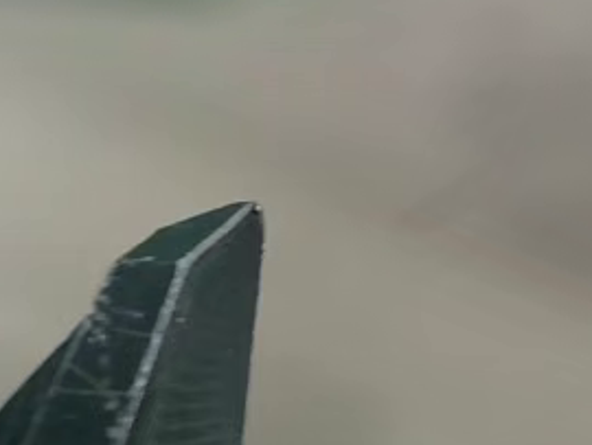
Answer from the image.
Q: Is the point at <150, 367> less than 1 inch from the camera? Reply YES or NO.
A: NO
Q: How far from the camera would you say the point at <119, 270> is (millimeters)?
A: 78 millimeters
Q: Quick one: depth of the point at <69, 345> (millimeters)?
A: 71 millimeters
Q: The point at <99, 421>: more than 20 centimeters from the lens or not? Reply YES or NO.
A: NO
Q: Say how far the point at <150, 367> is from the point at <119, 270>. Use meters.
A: 0.013 meters
